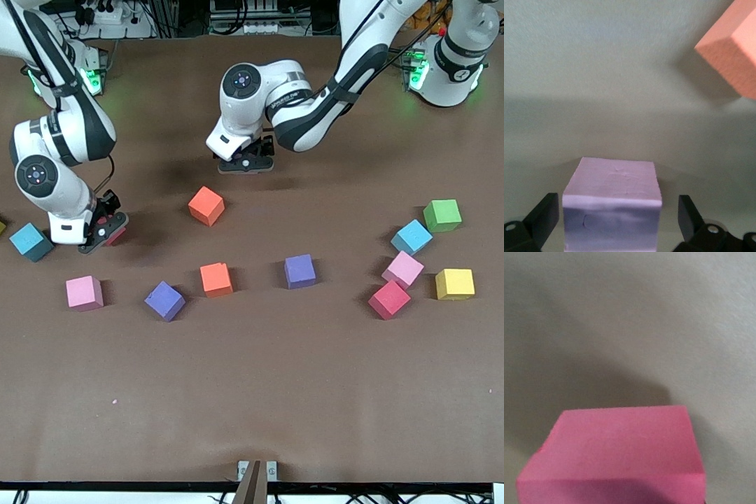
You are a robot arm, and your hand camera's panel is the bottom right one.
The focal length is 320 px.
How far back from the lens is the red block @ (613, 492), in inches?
3.9 in
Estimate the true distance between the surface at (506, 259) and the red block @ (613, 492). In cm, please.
13.3 cm
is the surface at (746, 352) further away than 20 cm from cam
no
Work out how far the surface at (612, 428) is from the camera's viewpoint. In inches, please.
5.1 in
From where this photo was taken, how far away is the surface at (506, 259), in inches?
6.7 in
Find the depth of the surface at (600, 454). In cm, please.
11.1 cm
